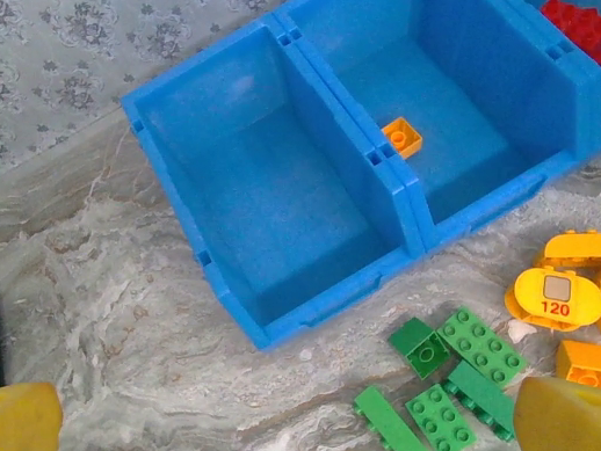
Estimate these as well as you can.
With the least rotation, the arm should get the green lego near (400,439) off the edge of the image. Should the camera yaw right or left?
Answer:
Left
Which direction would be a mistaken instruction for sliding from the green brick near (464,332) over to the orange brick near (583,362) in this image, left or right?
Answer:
Left
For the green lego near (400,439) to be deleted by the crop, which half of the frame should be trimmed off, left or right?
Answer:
Right
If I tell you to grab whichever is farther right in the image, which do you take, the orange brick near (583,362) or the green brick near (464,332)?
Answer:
The orange brick
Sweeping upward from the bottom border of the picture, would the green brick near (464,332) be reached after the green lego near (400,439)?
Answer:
Yes
